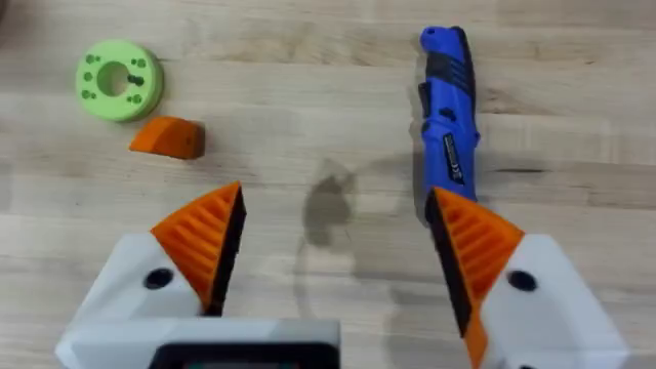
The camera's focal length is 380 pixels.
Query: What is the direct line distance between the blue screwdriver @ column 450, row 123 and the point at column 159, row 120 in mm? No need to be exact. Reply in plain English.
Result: In the real scene, the blue screwdriver @ column 450, row 123 and the point at column 159, row 120 are separated by 274 millimeters, point to point.
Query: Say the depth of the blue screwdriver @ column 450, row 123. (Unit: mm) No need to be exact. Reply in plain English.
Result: The distance from the camera to the blue screwdriver @ column 450, row 123 is 354 millimeters.
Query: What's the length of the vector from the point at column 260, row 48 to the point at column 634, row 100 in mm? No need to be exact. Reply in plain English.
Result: As the crow flies, the point at column 260, row 48 to the point at column 634, row 100 is 392 millimeters.
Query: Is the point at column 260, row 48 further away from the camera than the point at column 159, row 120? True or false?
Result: true
